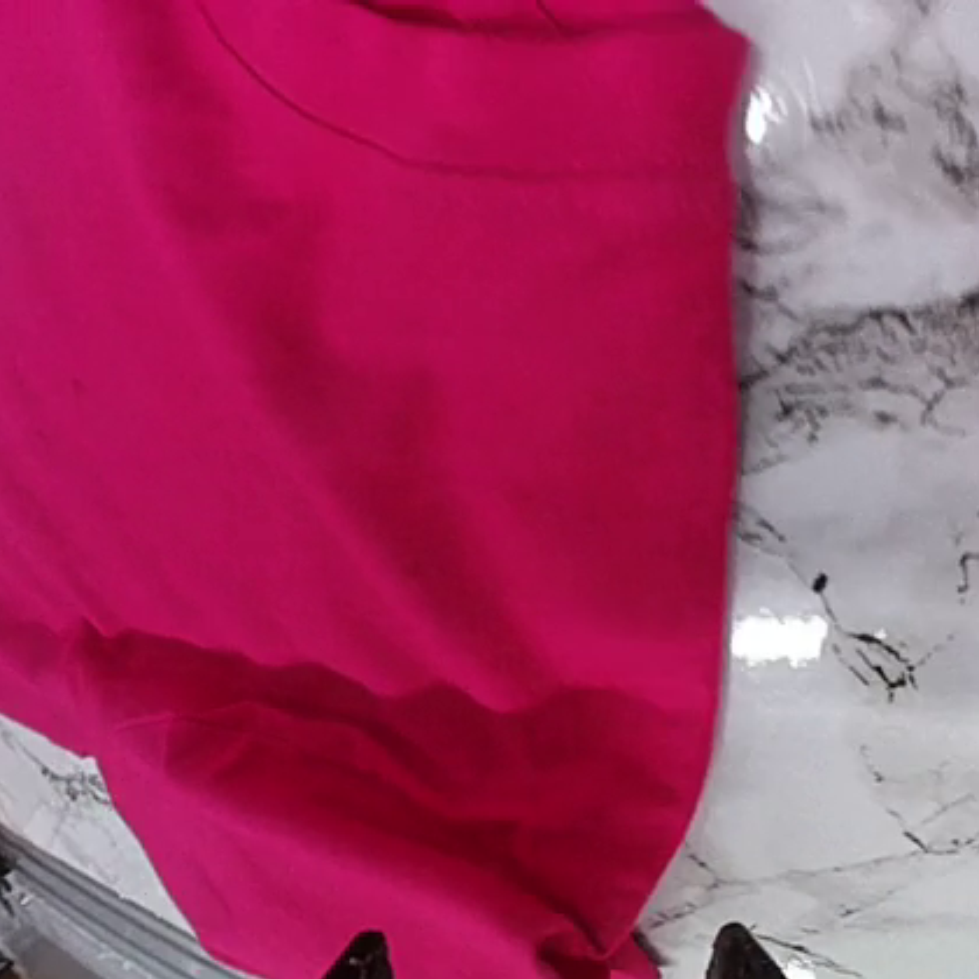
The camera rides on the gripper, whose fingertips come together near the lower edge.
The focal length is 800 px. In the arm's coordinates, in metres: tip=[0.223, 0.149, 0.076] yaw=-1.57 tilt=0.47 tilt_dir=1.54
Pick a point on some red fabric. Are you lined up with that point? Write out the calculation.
Red fabric: pixel (264, 350)
Going straight down, the gripper lands at: (673, 759)
Error right in the image ≈ -0.075 m
Error up in the image ≈ 0.066 m
Image right, in the arm's axes = (cos(yaw), sin(yaw)) = (cos(-1.57), sin(-1.57)) = (0.001, -1.000)
Image up, in the arm's axes = (-sin(yaw), cos(yaw)) = (1.000, 0.001)
Move = error right × image right + error up × image up = -0.075 × (0.001, -1.000) + 0.066 × (1.000, 0.001) = (0.066, 0.075) m
Goal = tip + move = (0.223, 0.149) + (0.066, 0.075) = (0.289, 0.224) m
Distance to move = √(0.066² + 0.075²) = 0.100 m
Lined up (within 0.02 m)? 0.100 ≥ 0.02, so no
